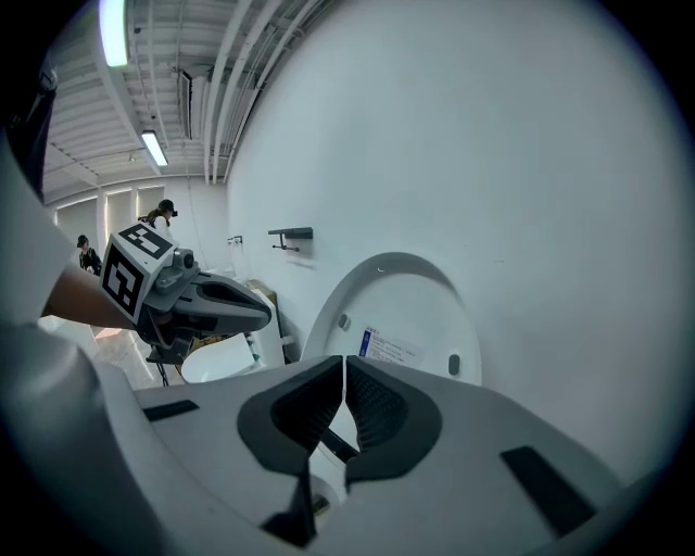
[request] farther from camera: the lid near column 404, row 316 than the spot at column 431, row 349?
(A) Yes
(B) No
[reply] (A)
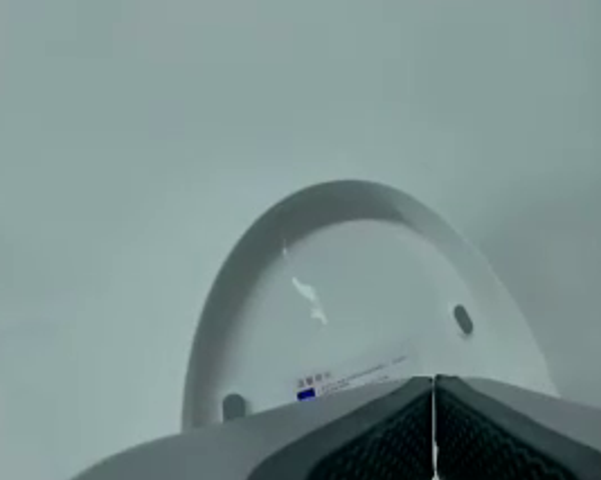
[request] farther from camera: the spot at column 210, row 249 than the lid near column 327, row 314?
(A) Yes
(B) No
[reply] (A)
